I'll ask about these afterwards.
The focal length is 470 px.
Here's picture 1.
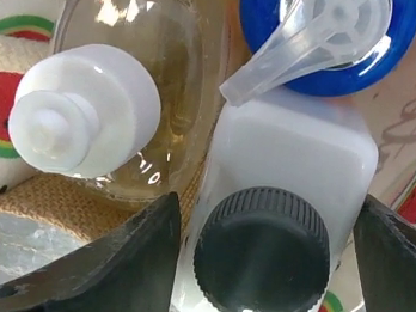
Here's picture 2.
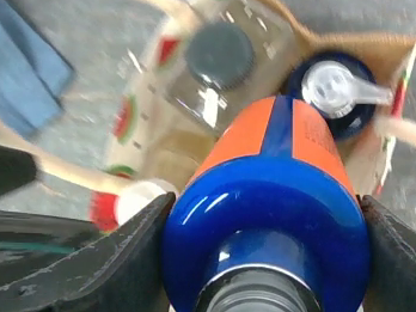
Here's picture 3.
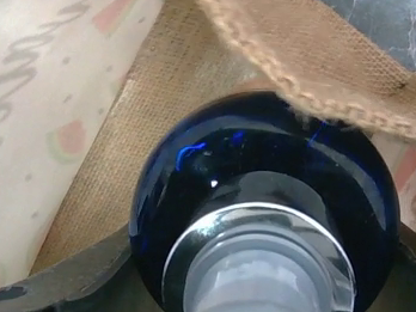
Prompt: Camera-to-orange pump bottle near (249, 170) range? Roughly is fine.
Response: About 99 millimeters

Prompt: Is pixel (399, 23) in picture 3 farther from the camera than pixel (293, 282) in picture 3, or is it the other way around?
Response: Pixel (399, 23) in picture 3

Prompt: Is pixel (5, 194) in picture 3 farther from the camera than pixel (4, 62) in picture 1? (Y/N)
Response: Y

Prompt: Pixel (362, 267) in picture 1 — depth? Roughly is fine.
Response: About 129 millimeters

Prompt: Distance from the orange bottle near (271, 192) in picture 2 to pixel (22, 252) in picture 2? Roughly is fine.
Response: About 91 millimeters

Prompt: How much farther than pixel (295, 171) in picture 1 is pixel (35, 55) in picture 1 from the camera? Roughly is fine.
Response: About 28 millimeters

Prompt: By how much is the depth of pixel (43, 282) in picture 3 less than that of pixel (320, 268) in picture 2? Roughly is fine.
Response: 26 millimeters

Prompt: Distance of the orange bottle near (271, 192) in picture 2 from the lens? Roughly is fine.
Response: About 110 millimeters

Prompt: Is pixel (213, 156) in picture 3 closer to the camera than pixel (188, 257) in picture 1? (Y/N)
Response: Y

